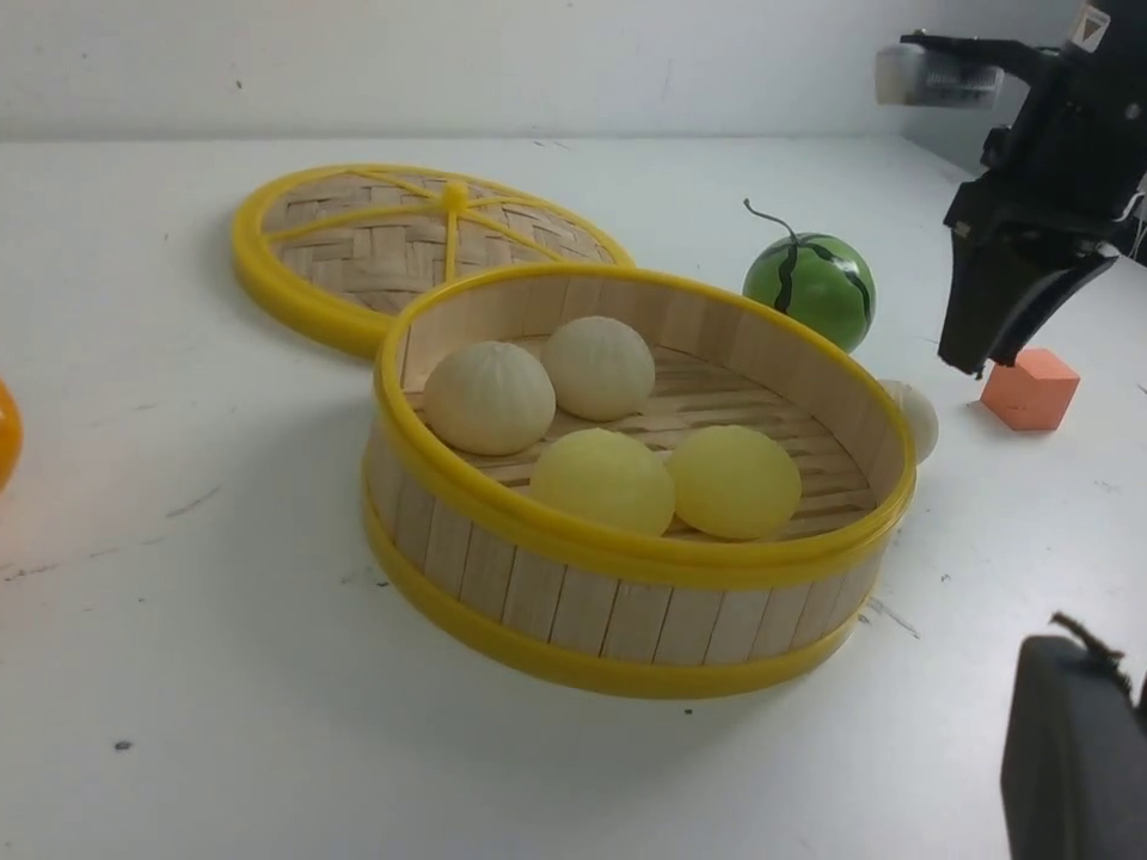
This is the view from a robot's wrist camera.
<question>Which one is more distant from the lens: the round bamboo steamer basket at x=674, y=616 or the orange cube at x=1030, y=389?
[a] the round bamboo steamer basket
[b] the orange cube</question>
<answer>[b]</answer>
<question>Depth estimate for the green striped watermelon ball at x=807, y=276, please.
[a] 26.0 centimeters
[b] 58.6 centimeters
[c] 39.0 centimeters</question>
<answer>[b]</answer>
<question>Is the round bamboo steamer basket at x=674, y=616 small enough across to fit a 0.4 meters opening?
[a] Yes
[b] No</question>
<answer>[a]</answer>
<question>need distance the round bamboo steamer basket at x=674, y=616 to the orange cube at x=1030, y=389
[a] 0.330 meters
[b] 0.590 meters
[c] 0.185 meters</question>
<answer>[a]</answer>
